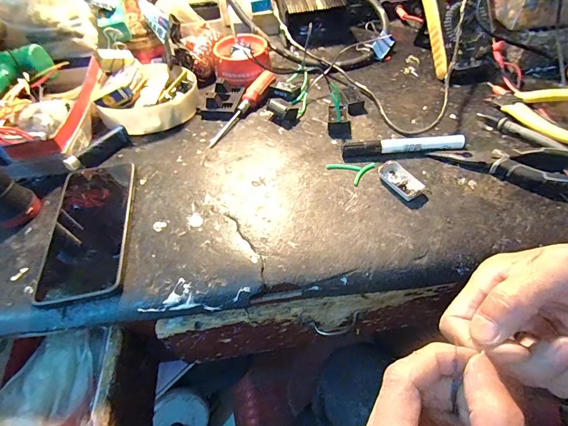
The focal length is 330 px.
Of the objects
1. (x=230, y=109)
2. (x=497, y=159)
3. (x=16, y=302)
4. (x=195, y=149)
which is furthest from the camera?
(x=230, y=109)

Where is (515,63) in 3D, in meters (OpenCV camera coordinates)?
(0.334, -0.216, 0.475)

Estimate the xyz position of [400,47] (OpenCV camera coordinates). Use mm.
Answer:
(193, -274, 546)

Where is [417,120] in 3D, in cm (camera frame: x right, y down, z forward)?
(17.1, -11.9, 42.5)

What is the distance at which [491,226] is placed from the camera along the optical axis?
12.63 inches

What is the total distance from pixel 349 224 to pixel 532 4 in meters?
0.392

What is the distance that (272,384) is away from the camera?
77.3cm

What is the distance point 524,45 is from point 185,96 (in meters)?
0.470

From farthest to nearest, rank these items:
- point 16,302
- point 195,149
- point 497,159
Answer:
point 195,149 > point 497,159 > point 16,302

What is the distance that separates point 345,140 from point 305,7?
0.894ft

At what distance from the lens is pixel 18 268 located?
321mm

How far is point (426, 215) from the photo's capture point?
33.2cm

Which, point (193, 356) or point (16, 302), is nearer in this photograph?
point (16, 302)

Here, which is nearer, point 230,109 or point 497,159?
point 497,159

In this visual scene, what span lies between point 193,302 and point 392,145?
0.271m

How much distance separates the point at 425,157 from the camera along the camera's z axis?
0.383 m

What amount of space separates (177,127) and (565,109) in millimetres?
498

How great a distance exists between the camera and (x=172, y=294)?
29.6 cm

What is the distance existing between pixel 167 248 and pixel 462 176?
322mm

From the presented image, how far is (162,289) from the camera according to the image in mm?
299

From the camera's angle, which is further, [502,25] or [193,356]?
[502,25]

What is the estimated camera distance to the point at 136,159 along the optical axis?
40.6 cm

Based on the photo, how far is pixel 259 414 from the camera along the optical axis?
0.725 meters
